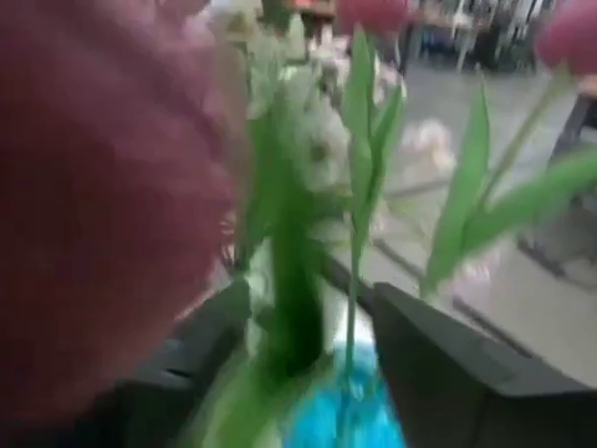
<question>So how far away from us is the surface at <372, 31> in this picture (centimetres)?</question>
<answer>It's 18.9 cm away.</answer>
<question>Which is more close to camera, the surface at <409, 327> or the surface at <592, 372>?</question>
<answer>The surface at <409, 327> is closer to the camera.</answer>
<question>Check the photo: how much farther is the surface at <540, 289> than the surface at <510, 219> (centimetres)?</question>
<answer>About 173.8 cm further away.</answer>
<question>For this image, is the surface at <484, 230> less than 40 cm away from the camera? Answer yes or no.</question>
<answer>Yes.</answer>
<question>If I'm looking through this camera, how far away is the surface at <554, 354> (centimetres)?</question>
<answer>Estimated at 159.9 cm.</answer>
